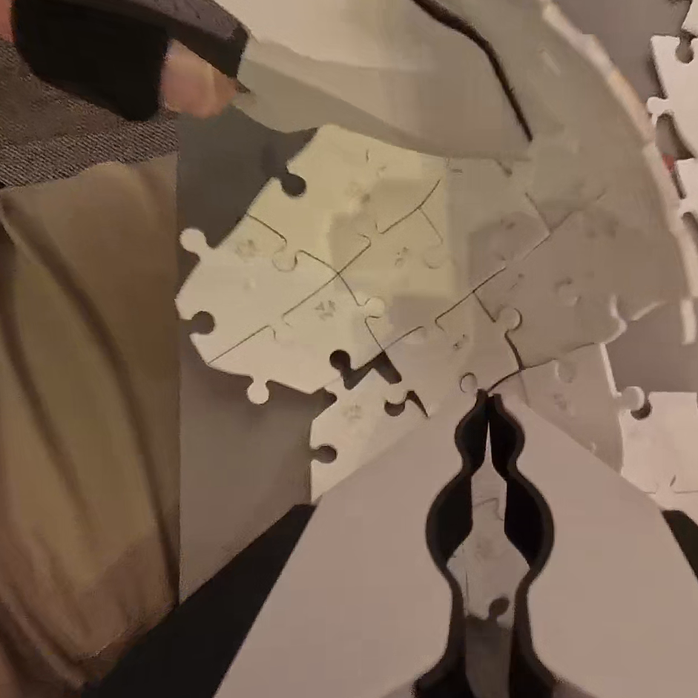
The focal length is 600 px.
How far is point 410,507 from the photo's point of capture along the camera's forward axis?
0.303 ft

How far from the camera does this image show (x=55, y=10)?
0.121 m

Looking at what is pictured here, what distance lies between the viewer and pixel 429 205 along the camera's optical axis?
0.157 meters

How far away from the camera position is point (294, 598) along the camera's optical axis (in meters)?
0.078

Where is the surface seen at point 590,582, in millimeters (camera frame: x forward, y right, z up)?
(72, 32, -32)

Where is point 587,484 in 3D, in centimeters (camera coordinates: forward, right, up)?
(9.2, 4.0, -2.3)

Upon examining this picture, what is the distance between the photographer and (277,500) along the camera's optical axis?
0.571 ft

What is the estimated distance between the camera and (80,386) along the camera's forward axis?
0.267m

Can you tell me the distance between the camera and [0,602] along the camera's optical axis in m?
0.256

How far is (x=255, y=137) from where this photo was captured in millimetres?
215

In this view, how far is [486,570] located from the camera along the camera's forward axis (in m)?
0.148
